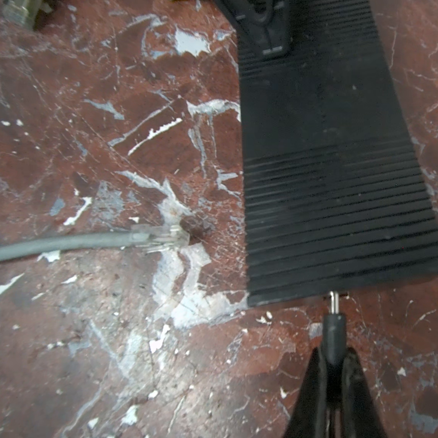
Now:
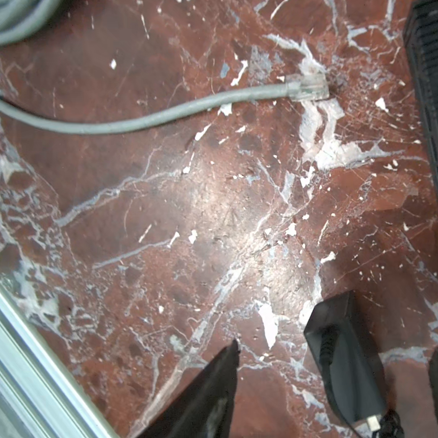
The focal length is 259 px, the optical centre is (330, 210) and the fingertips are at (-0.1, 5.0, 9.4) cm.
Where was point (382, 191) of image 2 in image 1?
[254, 350]
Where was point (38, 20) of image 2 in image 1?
out of view
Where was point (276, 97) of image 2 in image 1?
[118, 246]
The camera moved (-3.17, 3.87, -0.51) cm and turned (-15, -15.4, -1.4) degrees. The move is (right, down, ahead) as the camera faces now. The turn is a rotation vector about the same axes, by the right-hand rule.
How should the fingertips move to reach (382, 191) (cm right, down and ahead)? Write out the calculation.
In image 1: (254, 350)
Lens distortion: small, but non-square pixels can throw off triangulation
Estimated depth ≈ 15.2 cm
Right of the camera = (x - centre x) × depth / focal length = (382 - 330) × 15.2 / 259 = 3.1 cm
Down from the camera = (y - centre y) × depth / focal length = (191 - 210) × 15.2 / 259 = -1.1 cm
Offset = (right, down, depth) - fingertips = (3.1, -1.1, 15.2) - (-0.1, 5.0, 9.4) = (3.2, -6.1, 5.8) cm
If I closed now, would that point be between the fingertips? no
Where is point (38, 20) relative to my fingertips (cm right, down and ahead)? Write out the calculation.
In image 1: out of view, so can't triangulate
Estimated depth ≈ 16.6 cm
Right of the camera ≈ -18.7 cm
Down from the camera ≈ -11.5 cm
Offset = (right, down, depth) - fingertips = (-18.7, -11.5, 16.6) - (-0.1, 5.0, 9.4) = (-18.6, -16.5, 7.2) cm
If I closed now, would that point be between the fingertips? no
